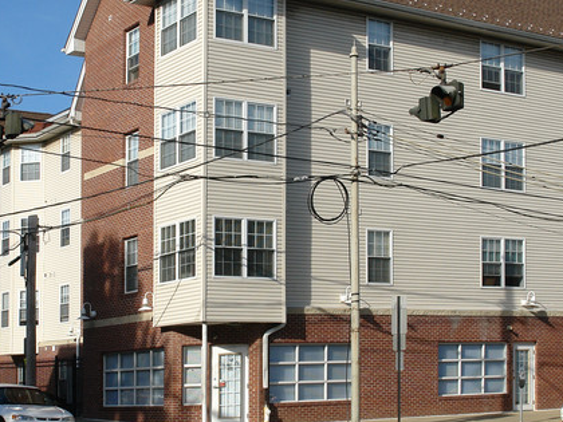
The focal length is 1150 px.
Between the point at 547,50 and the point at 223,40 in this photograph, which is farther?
the point at 547,50

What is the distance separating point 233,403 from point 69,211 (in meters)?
12.3

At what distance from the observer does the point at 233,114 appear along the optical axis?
30.6m

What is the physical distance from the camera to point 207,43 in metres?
30.2

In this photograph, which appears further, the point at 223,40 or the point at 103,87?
the point at 103,87

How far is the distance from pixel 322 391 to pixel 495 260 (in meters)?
7.79

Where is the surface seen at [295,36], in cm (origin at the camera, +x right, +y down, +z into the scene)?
(39, -488, 3221)

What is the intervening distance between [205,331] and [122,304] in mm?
5394

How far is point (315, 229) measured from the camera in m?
32.3

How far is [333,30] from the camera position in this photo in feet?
108

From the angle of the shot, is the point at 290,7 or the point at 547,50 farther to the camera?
the point at 547,50

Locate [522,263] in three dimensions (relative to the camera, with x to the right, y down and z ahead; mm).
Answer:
(7668, 1662, 36876)

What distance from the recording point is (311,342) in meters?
31.8

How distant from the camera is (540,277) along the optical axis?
37296 millimetres

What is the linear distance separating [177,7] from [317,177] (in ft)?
20.0

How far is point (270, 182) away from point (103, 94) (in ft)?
26.5

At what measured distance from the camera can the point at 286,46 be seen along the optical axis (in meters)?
31.8

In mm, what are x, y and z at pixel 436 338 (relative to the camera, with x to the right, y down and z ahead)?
(4593, 3776, 34353)

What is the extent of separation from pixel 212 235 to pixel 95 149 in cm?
886

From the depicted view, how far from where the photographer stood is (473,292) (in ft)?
116

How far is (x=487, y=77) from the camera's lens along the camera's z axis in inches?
1437
